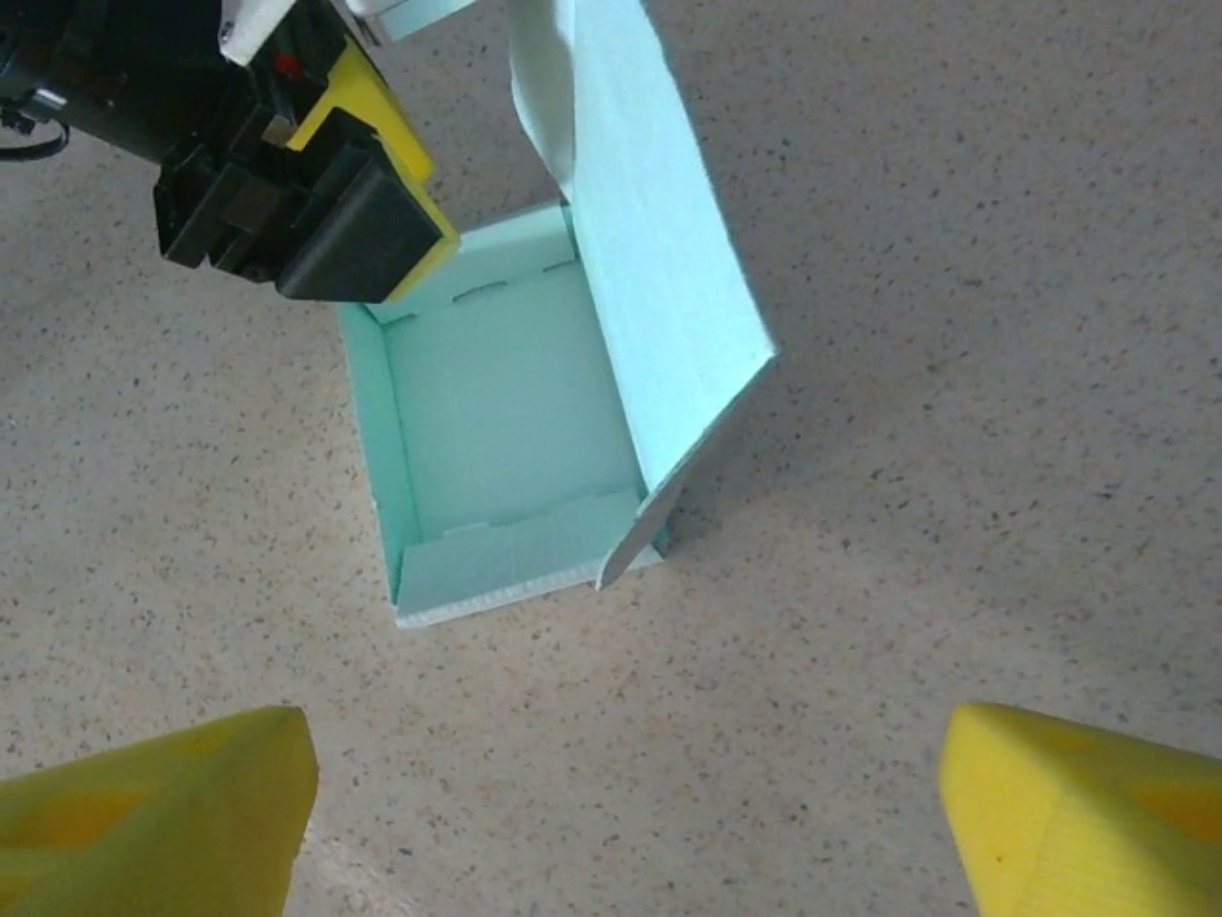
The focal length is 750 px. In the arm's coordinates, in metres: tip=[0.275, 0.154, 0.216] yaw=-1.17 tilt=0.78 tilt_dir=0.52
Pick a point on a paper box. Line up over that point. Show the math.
Paper box: at (545, 390)
Spot straight below the gripper: (690, 719)
Error right in the picture ≈ -0.058 m
Error up in the picture ≈ 0.140 m
Picture right, in the arm's axes = (cos(yaw), sin(yaw)) = (cos(-1.17), sin(-1.17)) = (0.390, -0.921)
Picture up, in the arm's axes = (-sin(yaw), cos(yaw)) = (0.921, 0.390)
Move = error right × picture right + error up × picture up = -0.058 × (0.390, -0.921) + 0.140 × (0.921, 0.390) = (0.106, 0.108) m
New position = tip + move = (0.275, 0.154) + (0.106, 0.108) = (0.381, 0.262) m
Length of the move = √(0.106² + 0.108²) = 0.151 m
Lined up already (within 0.02 m)? 0.151 ≥ 0.02, so no
